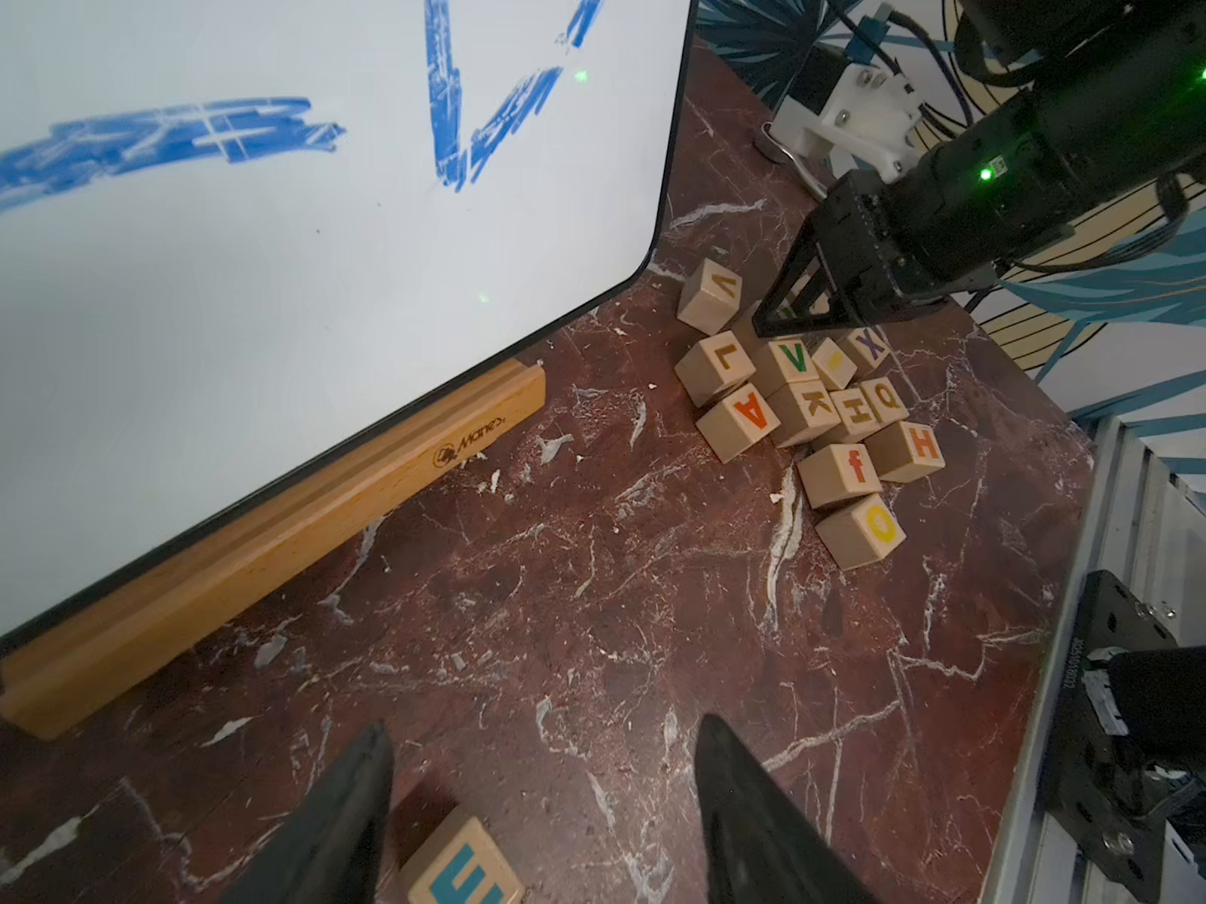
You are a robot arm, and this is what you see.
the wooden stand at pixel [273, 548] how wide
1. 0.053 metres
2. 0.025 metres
2. 0.025 metres
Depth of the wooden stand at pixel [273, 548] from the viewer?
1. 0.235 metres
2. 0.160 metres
2. 0.160 metres
